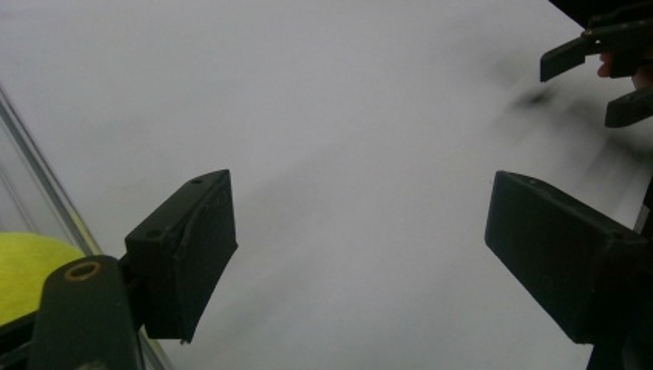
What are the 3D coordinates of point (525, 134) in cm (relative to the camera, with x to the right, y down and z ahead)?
(18.1, -4.5, 29.9)

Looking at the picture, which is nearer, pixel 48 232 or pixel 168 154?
pixel 48 232

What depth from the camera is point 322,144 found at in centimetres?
22.4

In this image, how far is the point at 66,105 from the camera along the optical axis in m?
0.18

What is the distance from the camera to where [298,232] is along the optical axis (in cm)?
18.9

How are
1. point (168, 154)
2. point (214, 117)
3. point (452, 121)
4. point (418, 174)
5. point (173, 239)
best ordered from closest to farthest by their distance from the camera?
point (173, 239) → point (168, 154) → point (214, 117) → point (418, 174) → point (452, 121)

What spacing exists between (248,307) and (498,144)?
238mm

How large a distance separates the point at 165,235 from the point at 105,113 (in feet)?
0.53

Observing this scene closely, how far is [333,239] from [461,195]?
0.351 feet

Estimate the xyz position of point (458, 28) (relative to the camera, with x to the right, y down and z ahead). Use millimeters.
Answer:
(141, -165, 351)

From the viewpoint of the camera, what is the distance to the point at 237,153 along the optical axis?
202mm

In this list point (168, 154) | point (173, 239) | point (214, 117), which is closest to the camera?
point (173, 239)

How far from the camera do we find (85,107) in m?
0.19

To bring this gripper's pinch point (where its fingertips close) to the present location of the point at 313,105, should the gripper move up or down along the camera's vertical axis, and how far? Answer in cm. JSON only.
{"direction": "up", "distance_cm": 6.3}

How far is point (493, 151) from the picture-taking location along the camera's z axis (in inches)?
10.79

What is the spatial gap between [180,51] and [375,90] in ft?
0.47

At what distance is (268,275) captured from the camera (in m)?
0.17

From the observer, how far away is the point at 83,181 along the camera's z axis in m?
0.17

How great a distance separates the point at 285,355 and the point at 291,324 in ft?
0.05

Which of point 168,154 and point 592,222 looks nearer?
point 592,222

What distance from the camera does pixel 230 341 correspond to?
155mm

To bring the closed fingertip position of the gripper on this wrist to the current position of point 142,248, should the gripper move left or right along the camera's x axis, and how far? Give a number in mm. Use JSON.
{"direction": "left", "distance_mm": 47}

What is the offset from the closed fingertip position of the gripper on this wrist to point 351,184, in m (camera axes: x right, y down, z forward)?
(0.007, -0.007, 0.103)

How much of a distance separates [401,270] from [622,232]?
0.449ft

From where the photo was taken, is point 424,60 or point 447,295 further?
point 424,60

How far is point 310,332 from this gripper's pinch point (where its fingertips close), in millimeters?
88

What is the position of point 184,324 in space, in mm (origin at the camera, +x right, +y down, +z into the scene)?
(-30, 30, 71)
